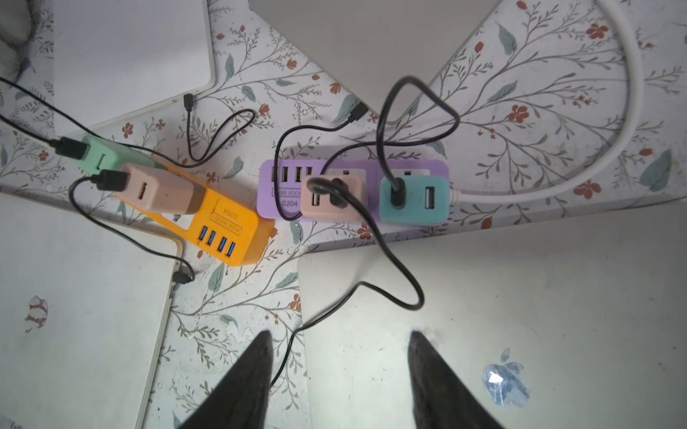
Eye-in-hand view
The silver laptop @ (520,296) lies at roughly 0.183 metres from the camera.
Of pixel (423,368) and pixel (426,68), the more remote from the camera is pixel (426,68).
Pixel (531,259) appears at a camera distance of 0.185 metres.
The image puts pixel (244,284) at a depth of 0.239 metres.
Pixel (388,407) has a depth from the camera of 0.190 metres.
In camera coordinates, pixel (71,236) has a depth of 0.267 metres.
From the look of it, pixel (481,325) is 0.186 metres from the camera.
